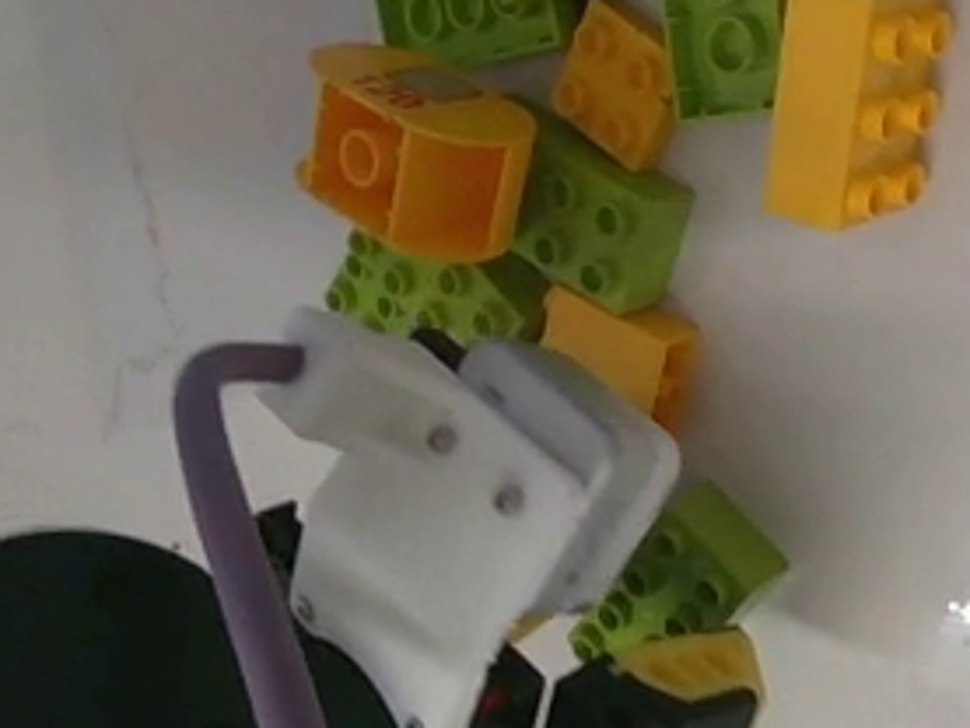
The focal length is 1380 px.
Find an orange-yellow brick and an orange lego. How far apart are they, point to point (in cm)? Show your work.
Orange-yellow brick: pixel (859, 99), depth ≈ 27.4 cm
Orange lego: pixel (418, 159), depth ≈ 31.6 cm
Gap in the image plane ≈ 9.4 cm
Depth gap = 31.6 - 27.4 = 4.2 cm
Total distance = √(gap in the image plane² + depth gap²) = √(9.4² + 4.2²) = 10.3 cm
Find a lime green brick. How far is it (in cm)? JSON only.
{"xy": [705, 561], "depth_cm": 34.7}
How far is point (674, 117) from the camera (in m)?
0.337
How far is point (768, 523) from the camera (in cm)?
35.7
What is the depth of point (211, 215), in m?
0.472
